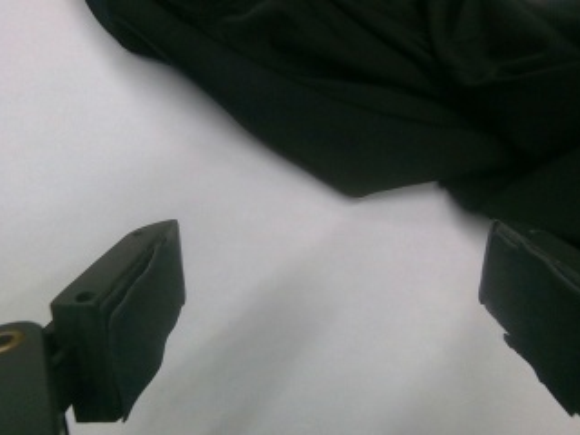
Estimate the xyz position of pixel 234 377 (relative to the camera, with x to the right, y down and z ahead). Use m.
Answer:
(-0.019, 0.055, 0.134)

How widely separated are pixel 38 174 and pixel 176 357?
10.4 cm

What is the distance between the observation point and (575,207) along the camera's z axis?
18.0 cm

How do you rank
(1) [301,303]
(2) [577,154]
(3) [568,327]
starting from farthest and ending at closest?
1. (2) [577,154]
2. (1) [301,303]
3. (3) [568,327]

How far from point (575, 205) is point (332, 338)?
0.13 meters

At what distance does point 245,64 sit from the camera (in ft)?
0.64

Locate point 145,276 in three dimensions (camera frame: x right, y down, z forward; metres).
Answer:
(-0.029, 0.012, 0.079)

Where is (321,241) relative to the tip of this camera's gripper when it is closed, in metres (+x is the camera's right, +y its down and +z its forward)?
(0.003, 0.003, 0.052)

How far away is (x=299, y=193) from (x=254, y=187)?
0.067 feet

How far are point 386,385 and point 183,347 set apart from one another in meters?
0.07

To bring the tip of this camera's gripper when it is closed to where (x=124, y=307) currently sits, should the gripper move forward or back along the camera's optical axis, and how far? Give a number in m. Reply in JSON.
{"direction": "back", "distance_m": 0.043}

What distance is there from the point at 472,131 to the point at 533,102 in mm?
31

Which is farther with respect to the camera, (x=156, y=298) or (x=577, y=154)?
(x=577, y=154)

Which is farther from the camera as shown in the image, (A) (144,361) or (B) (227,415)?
(B) (227,415)

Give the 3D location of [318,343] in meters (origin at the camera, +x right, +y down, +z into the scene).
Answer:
(0.010, 0.046, 0.143)

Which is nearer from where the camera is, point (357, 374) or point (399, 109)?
point (357, 374)

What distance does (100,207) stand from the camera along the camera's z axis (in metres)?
0.17

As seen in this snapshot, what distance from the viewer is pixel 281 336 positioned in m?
0.14

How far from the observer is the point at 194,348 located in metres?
0.14

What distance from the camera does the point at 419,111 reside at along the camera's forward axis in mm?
199

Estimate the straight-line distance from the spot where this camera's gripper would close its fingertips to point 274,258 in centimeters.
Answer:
5.0

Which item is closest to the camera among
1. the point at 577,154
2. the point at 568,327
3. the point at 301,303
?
the point at 568,327

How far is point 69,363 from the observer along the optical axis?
0.215 ft

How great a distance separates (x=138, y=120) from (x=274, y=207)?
0.272 feet

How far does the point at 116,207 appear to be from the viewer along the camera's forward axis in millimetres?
166

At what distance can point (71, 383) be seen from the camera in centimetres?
6.6

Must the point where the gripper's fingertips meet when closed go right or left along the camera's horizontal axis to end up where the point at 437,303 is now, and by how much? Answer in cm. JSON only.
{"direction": "right", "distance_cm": 4.8}
